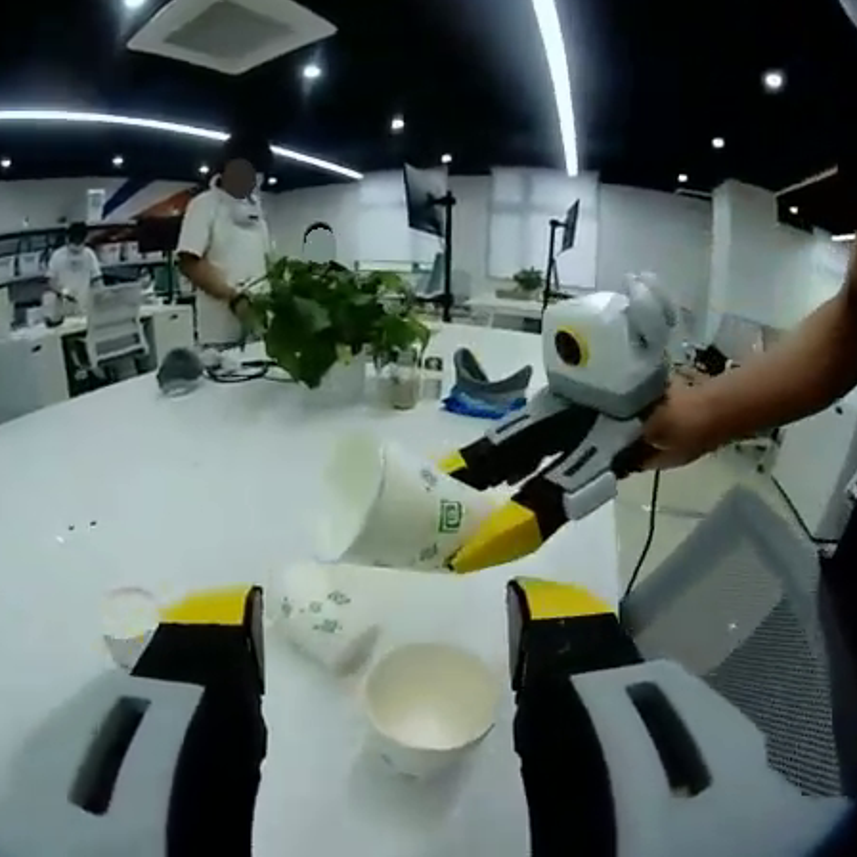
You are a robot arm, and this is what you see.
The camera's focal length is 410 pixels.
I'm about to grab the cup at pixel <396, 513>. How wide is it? 7.5 cm
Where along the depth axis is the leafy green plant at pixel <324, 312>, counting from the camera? 74.7 cm
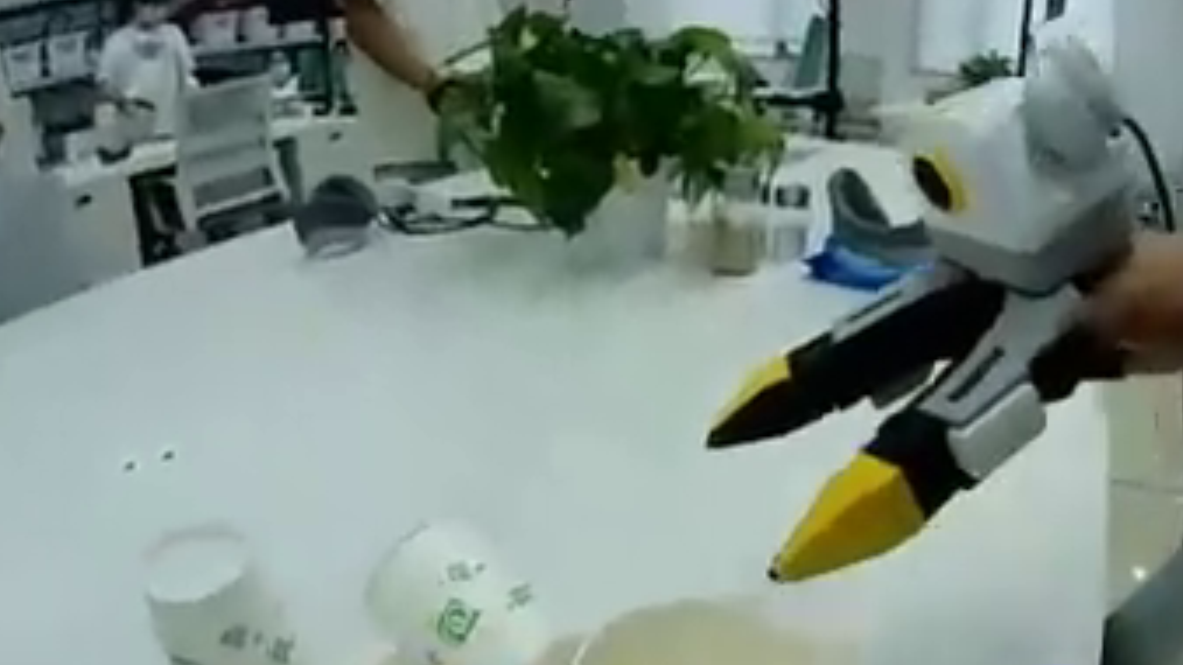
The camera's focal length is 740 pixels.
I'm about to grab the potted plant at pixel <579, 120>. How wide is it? 21.7 cm
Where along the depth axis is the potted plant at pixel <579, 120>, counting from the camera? 73.2 cm
